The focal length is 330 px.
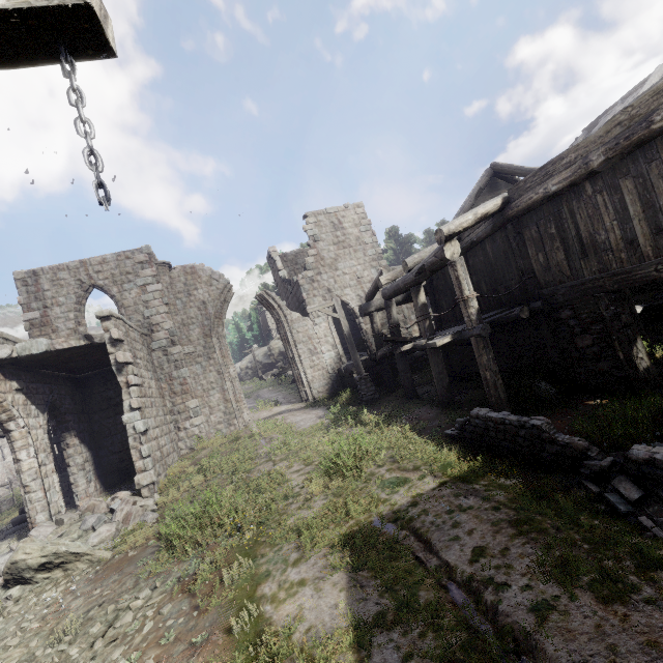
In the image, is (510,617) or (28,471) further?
(28,471)

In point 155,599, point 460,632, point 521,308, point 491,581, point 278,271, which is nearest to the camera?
point 460,632

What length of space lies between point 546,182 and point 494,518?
7.57 m

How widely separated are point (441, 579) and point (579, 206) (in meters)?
7.93

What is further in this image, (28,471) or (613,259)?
(28,471)

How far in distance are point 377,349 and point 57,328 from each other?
15.0m

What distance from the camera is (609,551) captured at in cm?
342

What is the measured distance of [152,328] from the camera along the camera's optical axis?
16594 mm

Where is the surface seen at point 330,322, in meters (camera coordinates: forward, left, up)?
(19.58, 0.03, 0.52)

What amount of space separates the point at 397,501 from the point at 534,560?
8.18ft

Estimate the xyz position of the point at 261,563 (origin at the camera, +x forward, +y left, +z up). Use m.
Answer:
(5.44, 1.15, -3.80)

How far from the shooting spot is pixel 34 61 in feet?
4.01

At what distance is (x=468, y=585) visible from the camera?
3717 mm

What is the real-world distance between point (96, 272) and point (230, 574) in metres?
16.4

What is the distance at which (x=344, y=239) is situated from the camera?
68.9 feet

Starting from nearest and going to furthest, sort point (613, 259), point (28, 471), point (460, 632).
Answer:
point (460, 632) → point (613, 259) → point (28, 471)

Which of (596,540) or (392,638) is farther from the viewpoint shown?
(596,540)

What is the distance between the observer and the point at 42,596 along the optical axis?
21.1ft

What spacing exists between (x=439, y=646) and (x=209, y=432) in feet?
50.2

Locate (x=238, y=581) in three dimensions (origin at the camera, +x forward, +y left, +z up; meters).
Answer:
(5.21, 1.46, -3.93)

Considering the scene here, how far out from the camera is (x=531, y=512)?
4.53m

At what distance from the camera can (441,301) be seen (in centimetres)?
1317

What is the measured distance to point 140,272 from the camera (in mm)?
16906
